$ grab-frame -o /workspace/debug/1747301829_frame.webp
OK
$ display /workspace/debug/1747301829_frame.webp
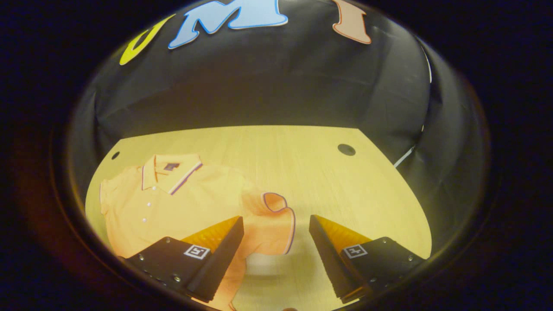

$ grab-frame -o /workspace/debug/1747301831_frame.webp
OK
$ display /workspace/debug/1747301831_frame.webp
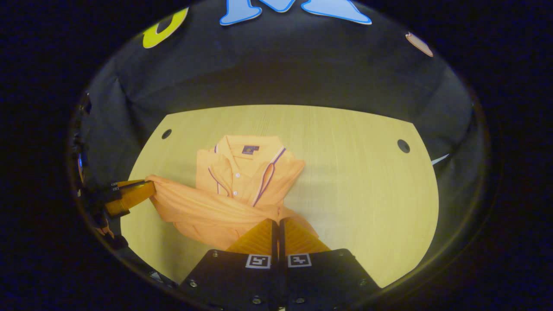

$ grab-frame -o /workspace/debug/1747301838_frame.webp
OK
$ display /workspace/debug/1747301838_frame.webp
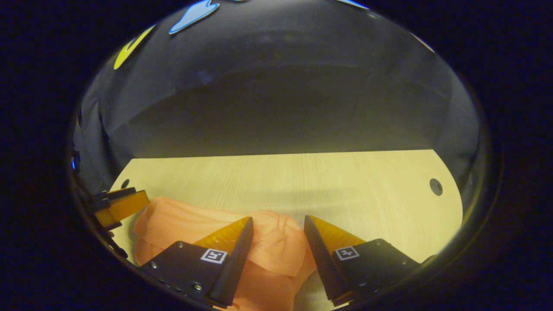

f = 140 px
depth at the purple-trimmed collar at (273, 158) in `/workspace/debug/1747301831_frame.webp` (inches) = 13.3
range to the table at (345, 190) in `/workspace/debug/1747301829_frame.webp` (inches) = 9.3
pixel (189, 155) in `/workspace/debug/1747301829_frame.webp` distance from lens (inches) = 12.2
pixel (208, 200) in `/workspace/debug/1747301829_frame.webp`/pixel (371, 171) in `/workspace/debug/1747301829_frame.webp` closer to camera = pixel (208, 200) in `/workspace/debug/1747301829_frame.webp`
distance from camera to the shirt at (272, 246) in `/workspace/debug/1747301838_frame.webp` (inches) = 5.4
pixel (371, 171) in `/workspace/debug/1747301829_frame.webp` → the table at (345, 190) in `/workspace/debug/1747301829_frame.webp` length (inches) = 4.4
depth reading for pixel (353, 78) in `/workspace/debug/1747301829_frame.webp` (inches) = 13.3
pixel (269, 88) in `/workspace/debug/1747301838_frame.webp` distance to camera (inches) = 7.3
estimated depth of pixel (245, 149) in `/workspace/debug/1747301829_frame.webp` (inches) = 13.8
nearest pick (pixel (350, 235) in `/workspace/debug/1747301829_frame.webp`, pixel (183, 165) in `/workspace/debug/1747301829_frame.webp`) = pixel (350, 235) in `/workspace/debug/1747301829_frame.webp`
